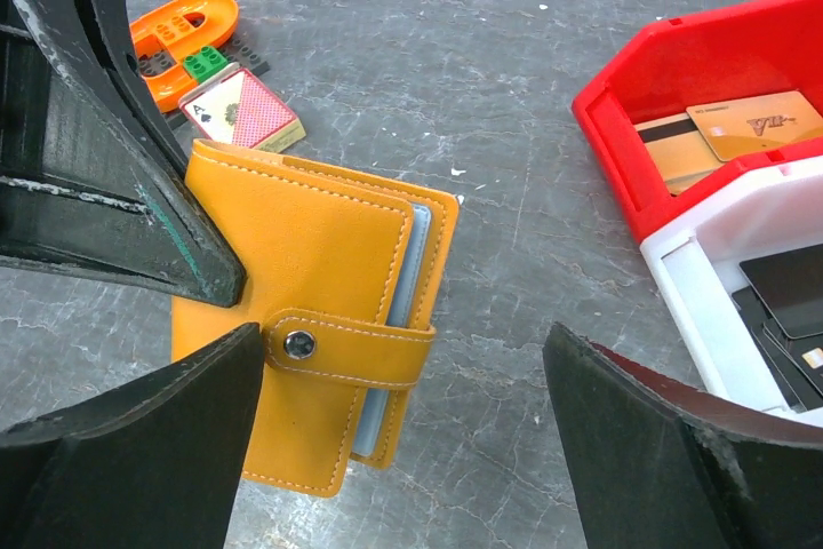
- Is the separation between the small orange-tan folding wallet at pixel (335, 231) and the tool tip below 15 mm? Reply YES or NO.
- NO
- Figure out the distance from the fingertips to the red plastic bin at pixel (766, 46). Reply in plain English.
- The straight-line distance between the gripper tips and the red plastic bin is 336 mm.
